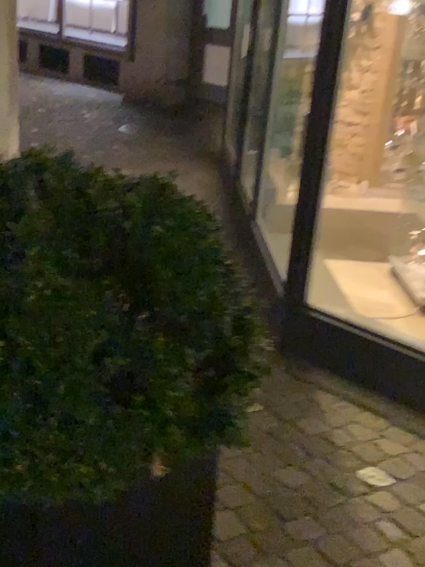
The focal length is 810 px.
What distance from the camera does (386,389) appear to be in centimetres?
287

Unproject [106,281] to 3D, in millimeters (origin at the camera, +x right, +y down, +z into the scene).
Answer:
(-181, -3, 1384)

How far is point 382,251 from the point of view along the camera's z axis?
4581 mm

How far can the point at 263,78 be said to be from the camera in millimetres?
4080

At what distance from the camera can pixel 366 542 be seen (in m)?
2.14

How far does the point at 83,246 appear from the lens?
1.43 m

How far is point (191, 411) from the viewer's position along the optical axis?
1.39m

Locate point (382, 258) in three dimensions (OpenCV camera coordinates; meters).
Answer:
(0.93, -0.14, 4.50)

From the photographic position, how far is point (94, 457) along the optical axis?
130cm

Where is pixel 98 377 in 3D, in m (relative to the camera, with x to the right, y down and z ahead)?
(-0.19, 0.16, 1.38)

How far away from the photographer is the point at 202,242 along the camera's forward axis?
59.6 inches

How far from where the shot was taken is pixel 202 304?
4.79ft
